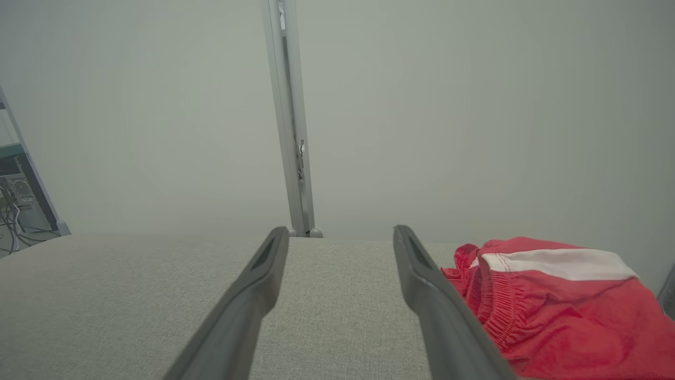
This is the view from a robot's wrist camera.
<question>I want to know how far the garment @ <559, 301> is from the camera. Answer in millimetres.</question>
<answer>239 millimetres</answer>
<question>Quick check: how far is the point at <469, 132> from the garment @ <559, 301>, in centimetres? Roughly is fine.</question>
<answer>46 centimetres</answer>
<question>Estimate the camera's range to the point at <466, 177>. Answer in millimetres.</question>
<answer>639 millimetres</answer>
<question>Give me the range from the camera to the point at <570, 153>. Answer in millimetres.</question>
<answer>571 millimetres</answer>
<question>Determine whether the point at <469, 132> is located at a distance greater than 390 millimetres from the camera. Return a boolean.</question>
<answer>true</answer>
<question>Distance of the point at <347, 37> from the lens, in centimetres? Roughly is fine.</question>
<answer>59 centimetres</answer>
